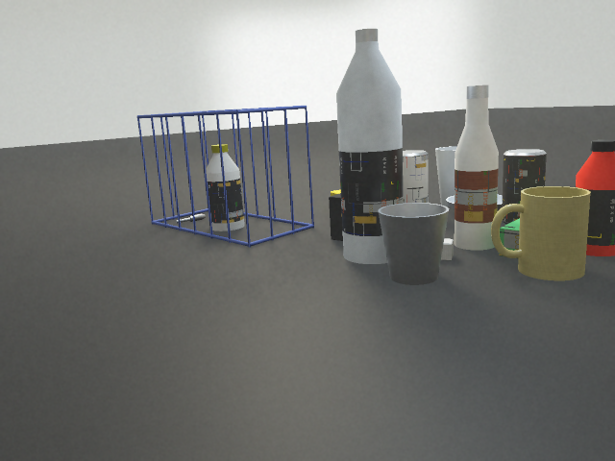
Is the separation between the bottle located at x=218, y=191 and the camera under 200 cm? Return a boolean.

true

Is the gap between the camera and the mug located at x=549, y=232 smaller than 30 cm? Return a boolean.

false

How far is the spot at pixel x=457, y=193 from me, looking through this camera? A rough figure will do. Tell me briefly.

The range from the camera to the spot at pixel x=457, y=193 is 75 cm.

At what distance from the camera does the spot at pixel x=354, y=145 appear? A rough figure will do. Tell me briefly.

The estimated depth of the spot at pixel x=354, y=145 from the camera is 69 cm.

